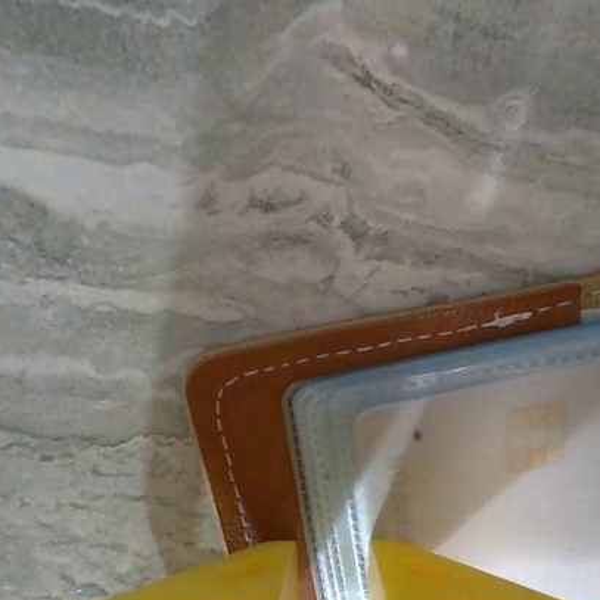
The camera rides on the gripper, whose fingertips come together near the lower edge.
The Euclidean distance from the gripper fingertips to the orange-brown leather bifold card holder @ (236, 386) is 3.6 cm.
